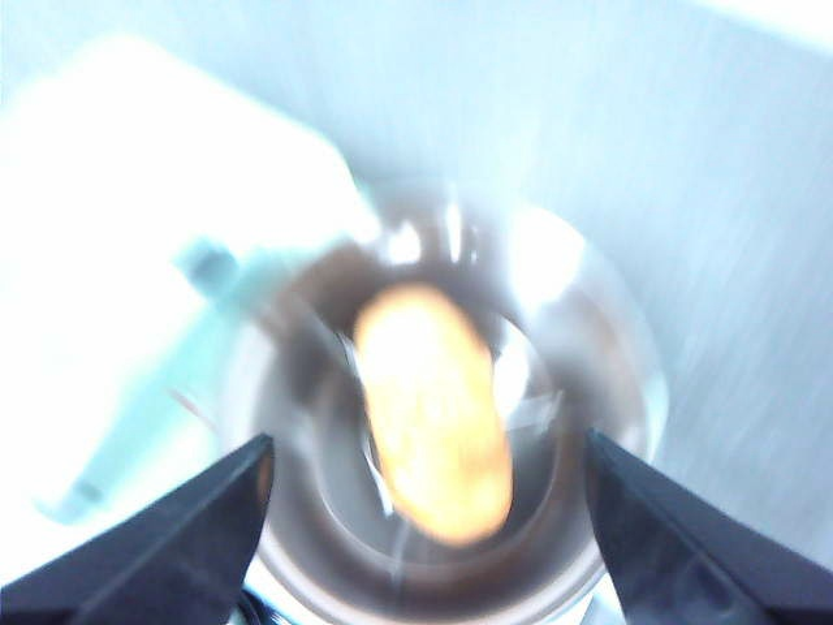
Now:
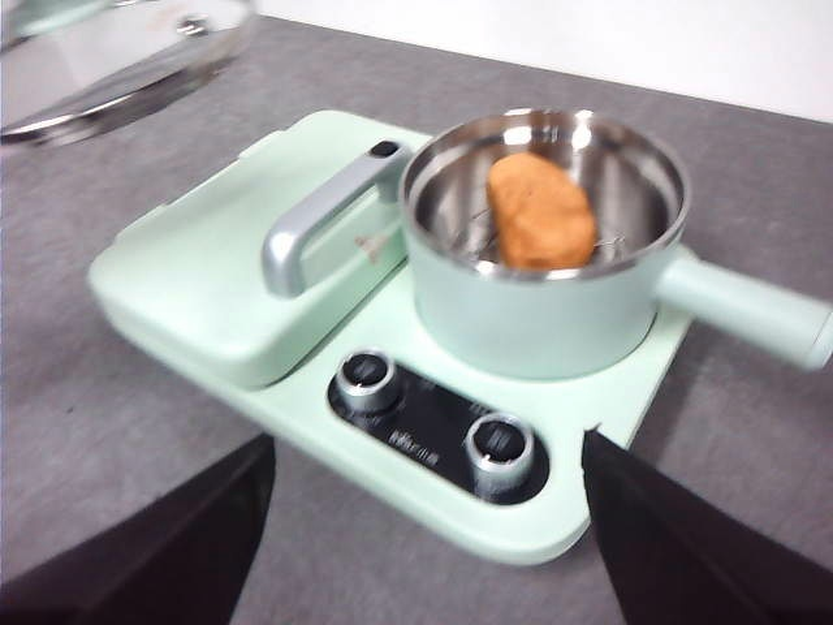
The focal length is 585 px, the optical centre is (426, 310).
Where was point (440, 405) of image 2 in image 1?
out of view
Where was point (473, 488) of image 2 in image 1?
out of view
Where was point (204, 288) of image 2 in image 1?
out of view
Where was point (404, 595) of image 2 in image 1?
out of view
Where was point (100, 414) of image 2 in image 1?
out of view
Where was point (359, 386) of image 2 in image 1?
out of view
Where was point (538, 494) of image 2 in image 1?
out of view
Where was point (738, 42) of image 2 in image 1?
out of view
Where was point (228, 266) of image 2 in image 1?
out of view
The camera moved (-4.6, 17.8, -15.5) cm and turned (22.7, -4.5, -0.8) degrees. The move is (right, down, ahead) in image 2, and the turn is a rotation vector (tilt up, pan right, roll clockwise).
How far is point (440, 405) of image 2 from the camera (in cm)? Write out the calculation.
Same point in image 1: out of view, so can't triangulate
Estimated depth ≈ 33.2 cm
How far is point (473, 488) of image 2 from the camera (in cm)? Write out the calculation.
Same point in image 1: out of view, so can't triangulate
Estimated depth ≈ 29.5 cm
